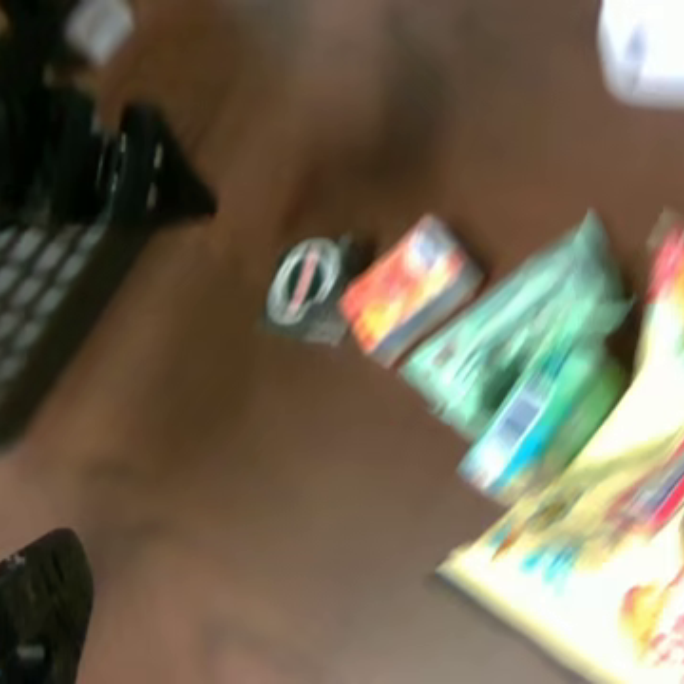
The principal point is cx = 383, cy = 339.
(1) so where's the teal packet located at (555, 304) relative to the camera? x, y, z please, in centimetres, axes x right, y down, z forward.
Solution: (8.3, -1.7, 30.0)
